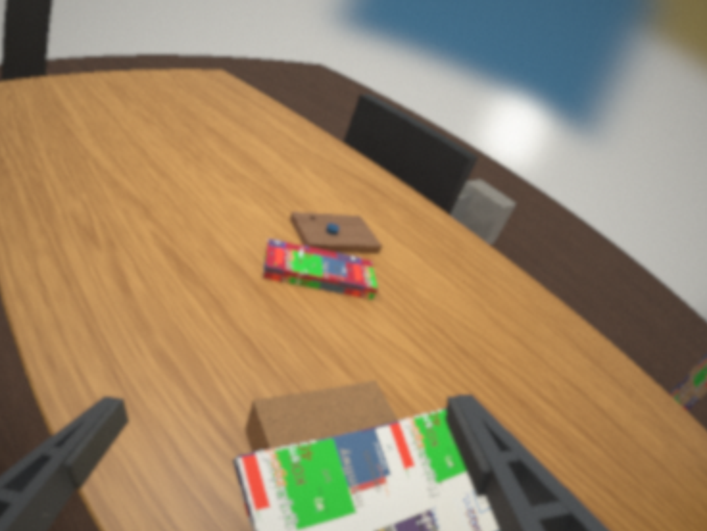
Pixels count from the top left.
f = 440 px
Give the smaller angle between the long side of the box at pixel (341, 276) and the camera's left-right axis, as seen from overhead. 6 degrees
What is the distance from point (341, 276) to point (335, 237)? 6.5 centimetres
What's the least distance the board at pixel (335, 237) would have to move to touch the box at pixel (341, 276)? 1.1 centimetres
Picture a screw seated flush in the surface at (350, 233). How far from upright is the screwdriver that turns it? 1 degree
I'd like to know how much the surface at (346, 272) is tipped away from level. 1 degree
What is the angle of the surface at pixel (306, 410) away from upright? 90 degrees
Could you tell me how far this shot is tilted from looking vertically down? 57 degrees
